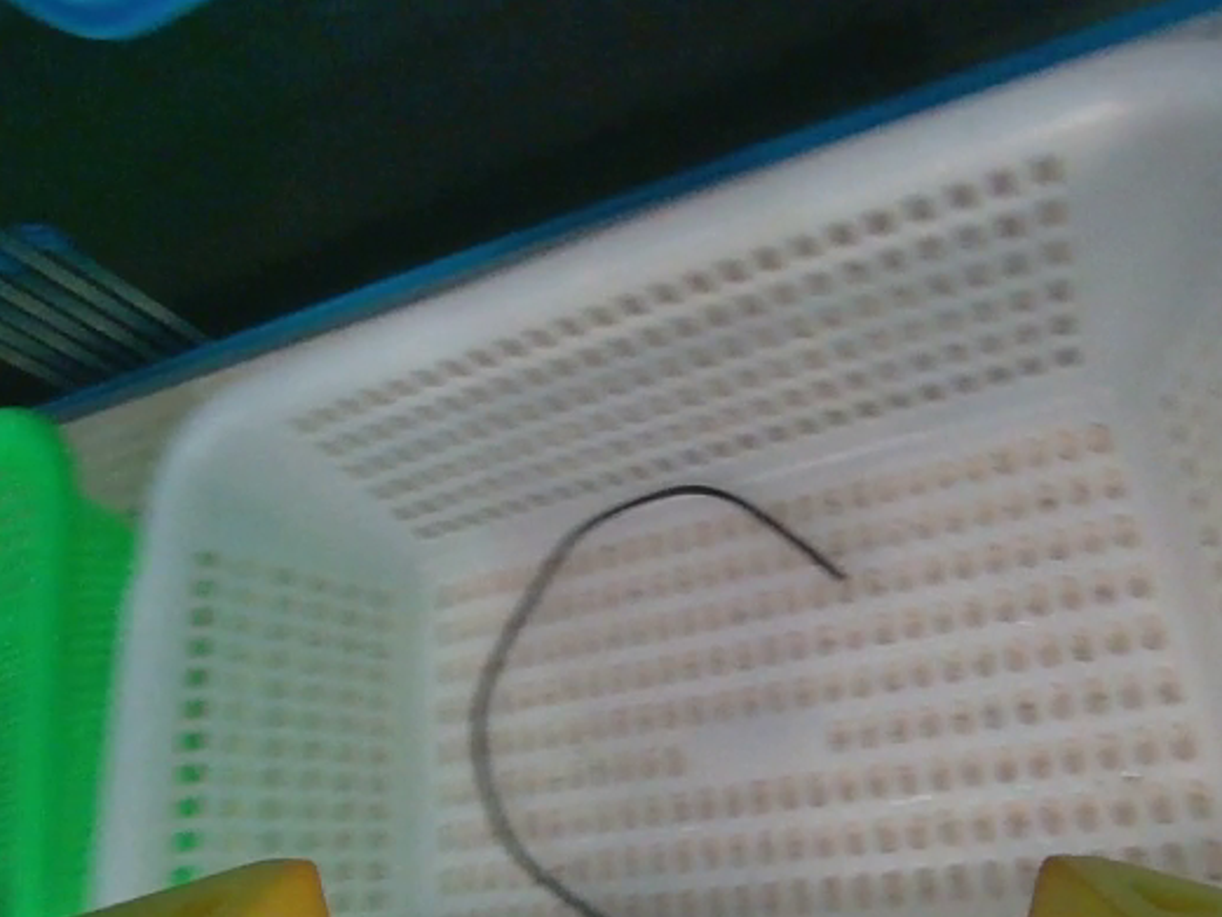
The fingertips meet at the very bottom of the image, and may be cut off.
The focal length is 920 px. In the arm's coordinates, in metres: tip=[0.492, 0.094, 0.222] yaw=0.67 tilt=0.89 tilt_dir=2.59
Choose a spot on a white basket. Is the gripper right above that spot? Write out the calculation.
White basket: at (1051, 345)
Going straight down, the gripper lands at: (945, 904)
Offset right in the picture ≈ 0.052 m
Offset up in the picture ≈ 0.159 m
Picture right, in the arm's axes = (cos(yaw), sin(yaw)) = (cos(0.67), sin(0.67)) = (0.784, 0.621)
Picture up, in the arm's axes = (-sin(yaw), cos(yaw)) = (-0.621, 0.784)
Move = offset right * picture right + offset up * picture up = 0.052 * (0.784, 0.621) + 0.159 * (-0.621, 0.784) = (-0.058, 0.157) m
Target = tip + move = (0.492, 0.094) + (-0.058, 0.157) = (0.434, 0.251) m
Distance to move = sqrt((-0.058)^2 + 0.157^2) = 0.167 m
Lined up (within 0.02 m)? 0.167 >= 0.02, so no
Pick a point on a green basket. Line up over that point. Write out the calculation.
Green basket: at (62, 578)
Going straight down, the gripper lands at: (945, 904)
Offset right in the picture ≈ -0.293 m
Offset up in the picture ≈ 0.115 m
Picture right, in the arm's axes = (cos(yaw), sin(yaw)) = (cos(0.67), sin(0.67)) = (0.784, 0.621)
Picture up, in the arm's axes = (-sin(yaw), cos(yaw)) = (-0.621, 0.784)
Move = offset right * picture right + offset up * picture up = -0.293 * (0.784, 0.621) + 0.115 * (-0.621, 0.784) = (-0.301, -0.092) m
Target = tip + move = (0.492, 0.094) + (-0.301, -0.092) = (0.191, 0.002) m
Distance to move = sqrt((-0.301)^2 + (-0.092)^2) = 0.315 m
Lined up before the move (within 0.02 m)? 0.315 >= 0.02, so no
